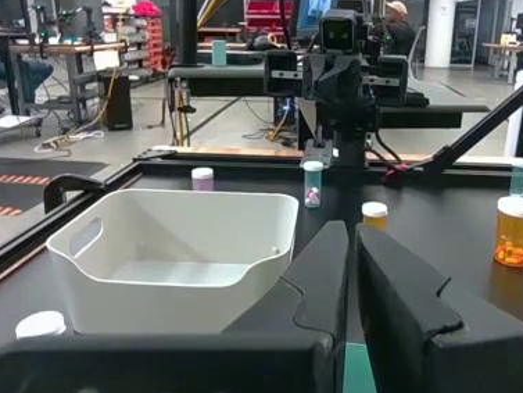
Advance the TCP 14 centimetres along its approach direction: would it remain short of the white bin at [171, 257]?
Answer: Yes
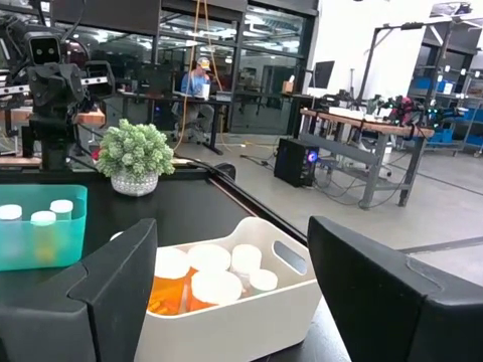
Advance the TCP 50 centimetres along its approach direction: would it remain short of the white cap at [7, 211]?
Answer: No
